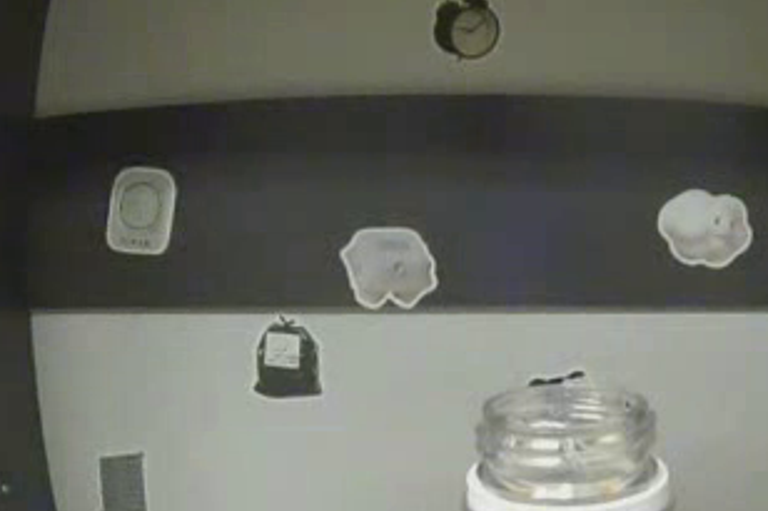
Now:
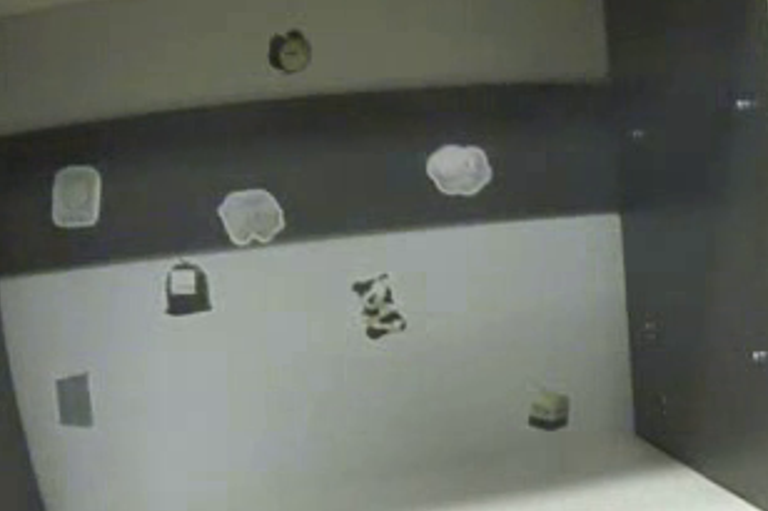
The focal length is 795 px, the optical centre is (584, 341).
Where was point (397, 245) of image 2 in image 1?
[597, 328]
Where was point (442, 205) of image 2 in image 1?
[672, 278]
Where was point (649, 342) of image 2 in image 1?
out of view
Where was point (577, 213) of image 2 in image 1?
out of view
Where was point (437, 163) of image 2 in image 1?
[674, 215]
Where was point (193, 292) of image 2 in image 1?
[296, 366]
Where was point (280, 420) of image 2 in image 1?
out of view
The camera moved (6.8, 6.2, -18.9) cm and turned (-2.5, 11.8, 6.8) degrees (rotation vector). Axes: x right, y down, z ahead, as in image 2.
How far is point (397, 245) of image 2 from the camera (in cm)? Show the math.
Match in image 1: (597, 328)
Lens distortion: too large to triangulate
Estimated depth ≈ 59.1 cm
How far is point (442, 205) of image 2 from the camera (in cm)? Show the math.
Match in image 1: (672, 278)
Lens distortion: too large to triangulate
Estimated depth ≈ 59.7 cm
